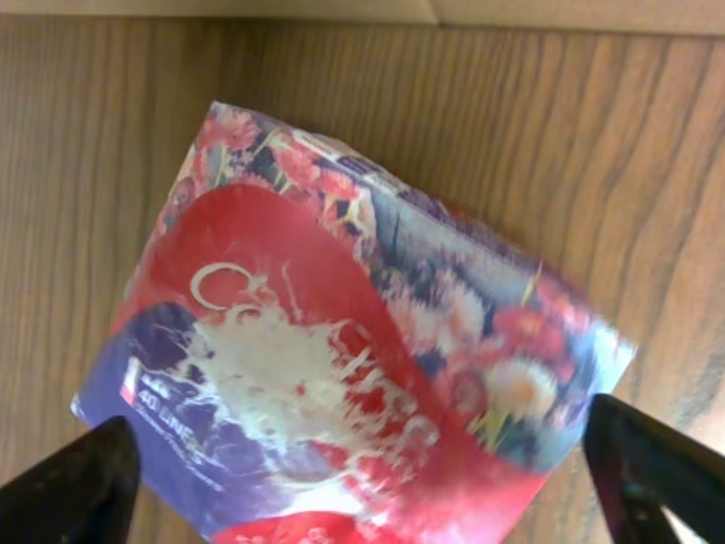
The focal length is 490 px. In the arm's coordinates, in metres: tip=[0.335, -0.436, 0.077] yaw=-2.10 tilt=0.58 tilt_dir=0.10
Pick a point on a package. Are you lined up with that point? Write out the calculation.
Package: at (354, 367)
Where the gripper would land: (388, 414)
Error right in the image: about -0.007 m
Error up in the image: about 0.011 m
Image right, in the arm's axes = (cos(yaw), sin(yaw)) = (cos(-2.10), sin(-2.10)) = (-0.505, -0.863)
Image up, in the arm's axes = (-sin(yaw), cos(yaw)) = (0.863, -0.505)
Move = error right * image right + error up * image up = -0.007 * (-0.505, -0.863) + 0.011 * (0.863, -0.505) = (0.013, 0.000) m
New position = tip + move = (0.335, -0.436) + (0.013, 0.000) = (0.348, -0.436) m
Distance to move = sqrt(0.013^2 + 0.000^2) = 0.013 m
Lined up (within 0.02 m)? 0.013 < 0.02, so yes
